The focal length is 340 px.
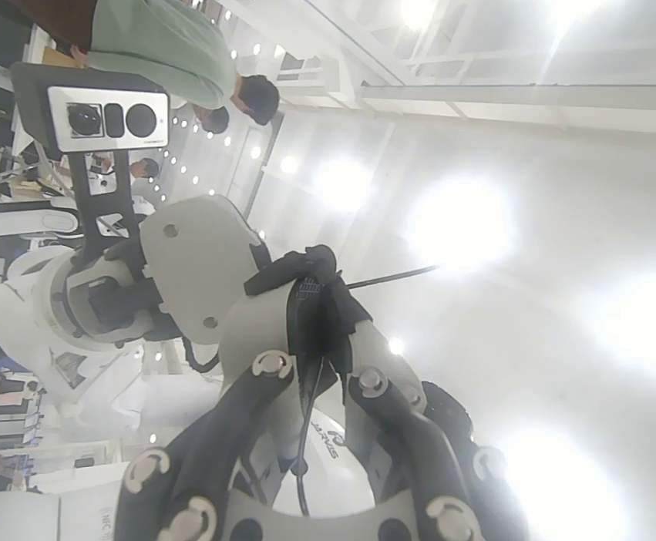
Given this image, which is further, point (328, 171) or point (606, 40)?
point (328, 171)

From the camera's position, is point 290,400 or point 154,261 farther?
point 154,261

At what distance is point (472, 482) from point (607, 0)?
4.60 meters

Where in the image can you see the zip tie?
[394, 277]

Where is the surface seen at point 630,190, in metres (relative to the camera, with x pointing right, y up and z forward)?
(2.625, 0.674, 3.034)

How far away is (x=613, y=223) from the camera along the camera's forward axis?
10.113 ft

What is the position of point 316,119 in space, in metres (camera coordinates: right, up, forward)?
(-0.197, 2.508, 5.959)

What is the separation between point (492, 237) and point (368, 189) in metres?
1.93

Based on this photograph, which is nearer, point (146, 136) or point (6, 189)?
point (146, 136)

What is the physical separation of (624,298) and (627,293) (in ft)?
0.16

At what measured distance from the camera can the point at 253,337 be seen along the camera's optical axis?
0.12 meters

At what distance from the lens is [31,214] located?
2.23 meters

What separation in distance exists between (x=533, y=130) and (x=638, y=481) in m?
3.44

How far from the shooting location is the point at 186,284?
0.14 metres

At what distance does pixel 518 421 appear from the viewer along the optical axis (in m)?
3.49

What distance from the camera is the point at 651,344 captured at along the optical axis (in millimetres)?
2829

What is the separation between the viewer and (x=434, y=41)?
14.702 feet

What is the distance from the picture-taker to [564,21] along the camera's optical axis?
11.211 feet
